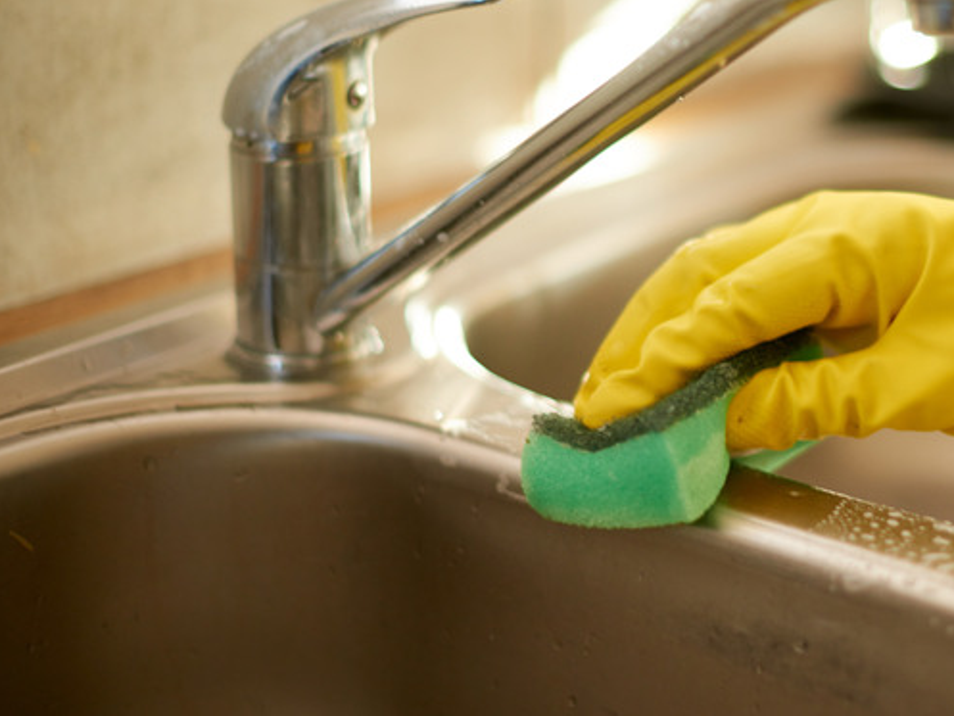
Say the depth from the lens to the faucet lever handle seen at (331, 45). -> Maybe 59.9 cm.
